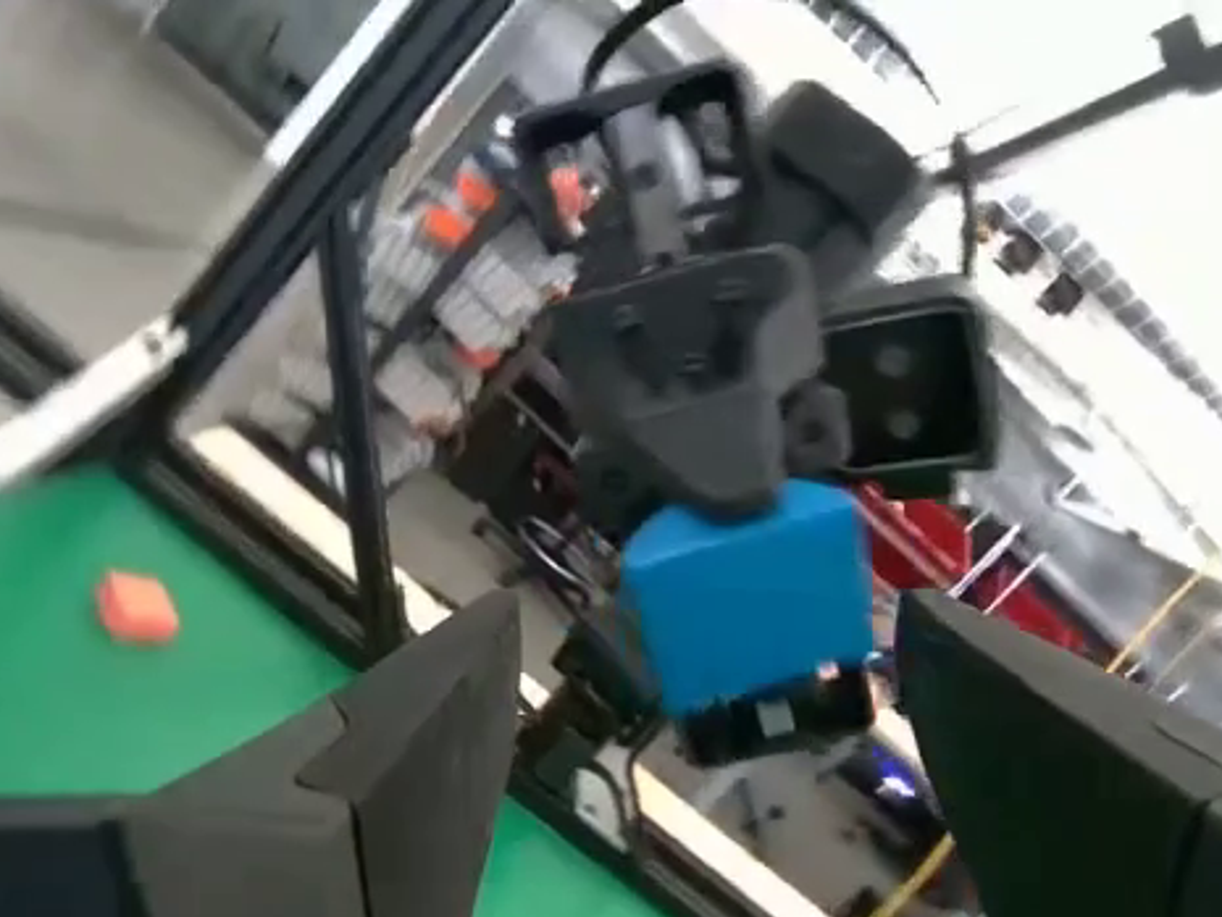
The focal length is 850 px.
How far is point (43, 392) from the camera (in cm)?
53.1
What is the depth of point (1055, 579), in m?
4.074
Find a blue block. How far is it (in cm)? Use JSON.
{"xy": [750, 603], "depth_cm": 14.1}
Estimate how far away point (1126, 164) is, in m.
3.233
